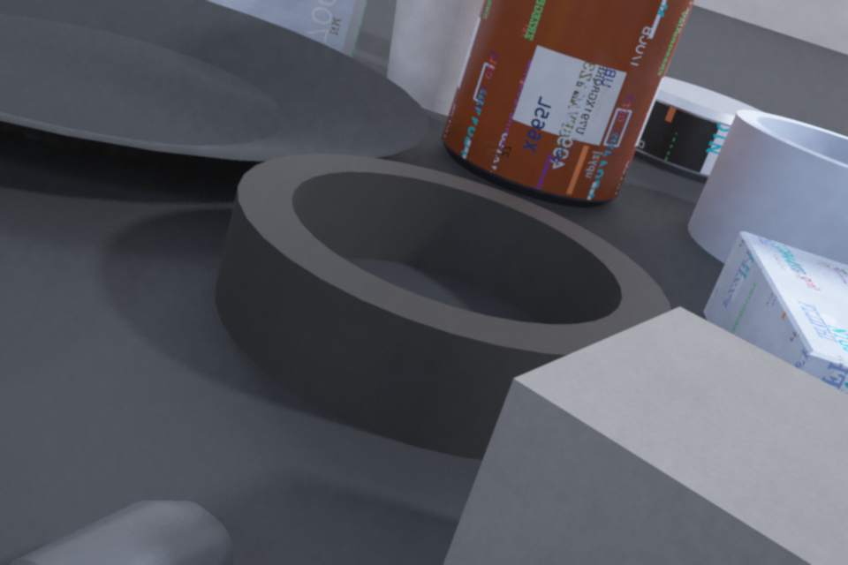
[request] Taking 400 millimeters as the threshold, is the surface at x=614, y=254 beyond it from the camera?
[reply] nope
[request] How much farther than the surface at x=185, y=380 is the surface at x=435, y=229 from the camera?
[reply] The front-to-back separation from the surface at x=185, y=380 back to the surface at x=435, y=229 is 78 millimeters.
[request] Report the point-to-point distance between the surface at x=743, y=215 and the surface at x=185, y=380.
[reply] The surface at x=743, y=215 and the surface at x=185, y=380 sit about 233 millimeters from each other.
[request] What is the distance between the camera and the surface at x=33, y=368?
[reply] The surface at x=33, y=368 has a depth from the camera of 160 millimeters.
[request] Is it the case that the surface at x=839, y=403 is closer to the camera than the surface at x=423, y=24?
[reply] yep
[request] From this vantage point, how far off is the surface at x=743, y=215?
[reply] The distance between the lens and the surface at x=743, y=215 is 336 millimeters.
